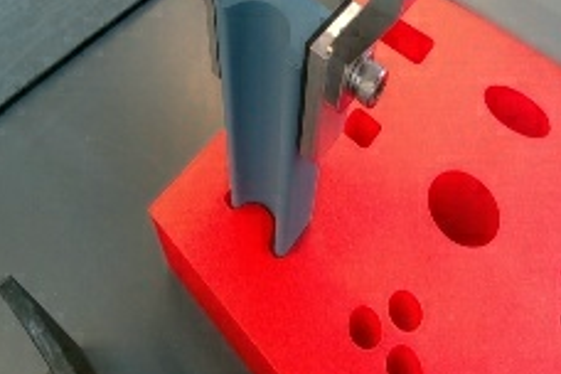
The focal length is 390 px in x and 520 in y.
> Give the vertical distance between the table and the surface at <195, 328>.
About 0 mm.
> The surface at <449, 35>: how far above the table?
About 48 mm.
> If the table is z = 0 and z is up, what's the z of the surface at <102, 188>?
About 0 mm.
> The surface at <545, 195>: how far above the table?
About 48 mm.
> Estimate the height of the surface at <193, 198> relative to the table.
About 48 mm.
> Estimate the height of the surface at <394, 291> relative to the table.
About 48 mm.
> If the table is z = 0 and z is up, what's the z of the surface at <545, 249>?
About 48 mm.
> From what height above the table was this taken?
About 218 mm.
